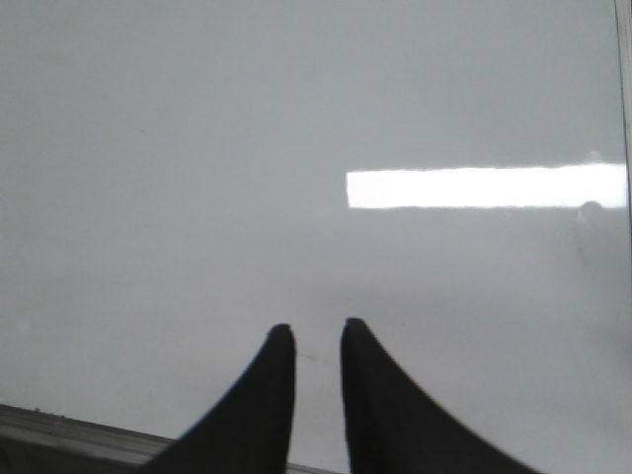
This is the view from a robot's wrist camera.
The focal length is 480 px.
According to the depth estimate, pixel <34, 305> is 34 centimetres from the camera.
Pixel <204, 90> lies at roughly 37 centimetres from the camera.
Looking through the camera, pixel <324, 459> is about 27 centimetres away.
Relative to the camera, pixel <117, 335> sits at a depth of 32 centimetres.
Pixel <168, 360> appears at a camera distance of 31 centimetres.
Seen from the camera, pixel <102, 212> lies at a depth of 35 centimetres.
